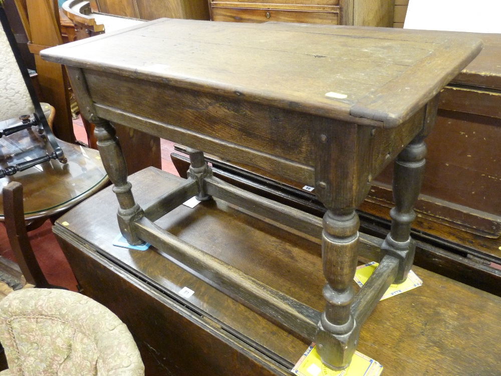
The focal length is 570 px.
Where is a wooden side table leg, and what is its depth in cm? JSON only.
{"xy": [338, 289], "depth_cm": 117.2}
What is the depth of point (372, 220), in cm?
174.6
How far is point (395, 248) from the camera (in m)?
1.453
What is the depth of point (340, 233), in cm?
109.2
